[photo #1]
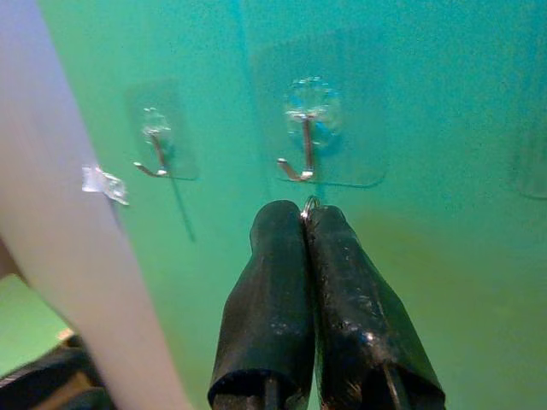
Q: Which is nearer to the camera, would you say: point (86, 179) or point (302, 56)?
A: point (302, 56)
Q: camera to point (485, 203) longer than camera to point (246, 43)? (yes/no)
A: no
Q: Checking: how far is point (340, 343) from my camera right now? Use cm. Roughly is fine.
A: The camera is 6 centimetres from point (340, 343).
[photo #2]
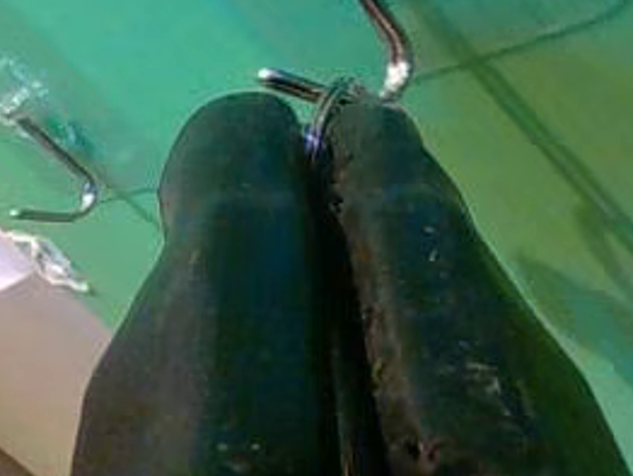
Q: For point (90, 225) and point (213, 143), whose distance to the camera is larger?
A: Point (90, 225) is farther.
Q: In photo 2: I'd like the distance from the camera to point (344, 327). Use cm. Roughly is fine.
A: I'd say 7 centimetres.
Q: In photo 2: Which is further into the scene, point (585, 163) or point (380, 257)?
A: Farther: point (585, 163)
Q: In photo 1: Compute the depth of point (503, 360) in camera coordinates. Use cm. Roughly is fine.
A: Looks like 13 centimetres.
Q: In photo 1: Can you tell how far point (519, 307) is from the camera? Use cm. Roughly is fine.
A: Maybe 12 centimetres.
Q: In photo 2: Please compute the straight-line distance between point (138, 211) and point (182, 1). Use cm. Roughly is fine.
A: approx 9 centimetres
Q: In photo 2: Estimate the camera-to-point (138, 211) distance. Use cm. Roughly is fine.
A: 22 centimetres or so.
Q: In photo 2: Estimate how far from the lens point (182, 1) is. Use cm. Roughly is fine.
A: It's about 14 centimetres away.
